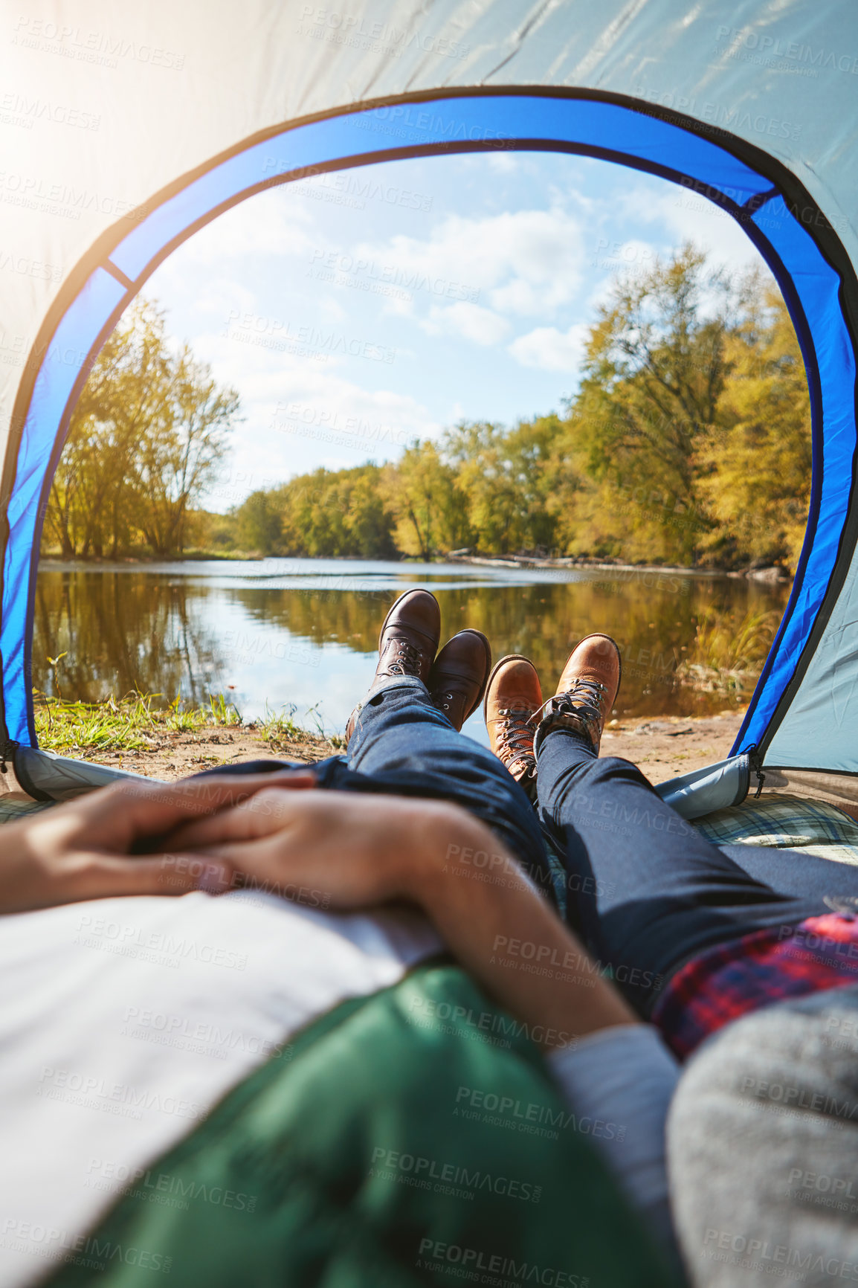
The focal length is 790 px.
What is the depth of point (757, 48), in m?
0.87
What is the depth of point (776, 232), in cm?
97.4
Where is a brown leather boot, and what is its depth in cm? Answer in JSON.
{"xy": [404, 644], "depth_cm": 116.3}
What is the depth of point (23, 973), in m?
0.54
